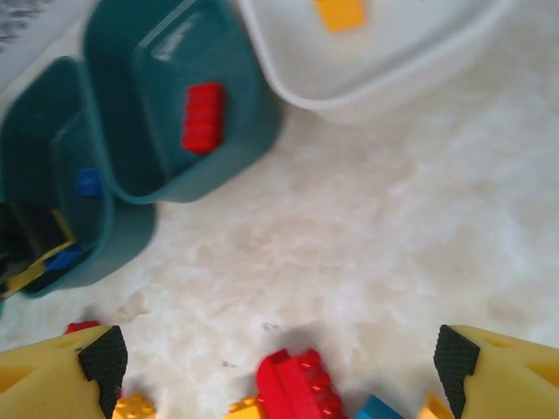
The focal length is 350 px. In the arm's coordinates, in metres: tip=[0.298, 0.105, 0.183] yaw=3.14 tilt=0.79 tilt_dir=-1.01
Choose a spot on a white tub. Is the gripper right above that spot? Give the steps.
White tub: at (350, 76)
Going straight down, the gripper lands at: (394, 303)
Gap right in the image ≈ -0.022 m
Gap up in the image ≈ 0.181 m
Image right, in the arm's axes = (cos(yaw), sin(yaw)) = (cos(3.14), sin(3.14)) = (-1.000, 0.002)
Image up, in the arm's axes = (-sin(yaw), cos(yaw)) = (-0.002, -1.000)
Move = gap right × image right + gap up × image up = -0.022 × (-1.000, 0.002) + 0.181 × (-0.002, -1.000) = (0.022, -0.181) m
Target = tip + move = (0.298, 0.105) + (0.022, -0.181) = (0.320, -0.076) m
Distance to move = √(0.022² + (-0.181)²) = 0.182 m
Lined up (within 0.02 m)? 0.182 ≥ 0.02, so no
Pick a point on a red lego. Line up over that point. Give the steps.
Red lego: at (203, 124)
Going straight down, the gripper lands at: (394, 303)
Gap right in the image ≈ -0.156 m
Gap up in the image ≈ 0.159 m
Image right, in the arm's axes = (cos(yaw), sin(yaw)) = (cos(3.14), sin(3.14)) = (-1.000, 0.002)
Image up, in the arm's axes = (-sin(yaw), cos(yaw)) = (-0.002, -1.000)
Move = gap right × image right + gap up × image up = -0.156 × (-1.000, 0.002) + 0.159 × (-0.002, -1.000) = (0.156, -0.159) m
Target = tip + move = (0.298, 0.105) + (0.156, -0.159) = (0.454, -0.054) m
Distance to move = √(0.156² + (-0.159)²) = 0.223 m
Lined up before the move (within 0.02 m)? 0.223 ≥ 0.02, so no
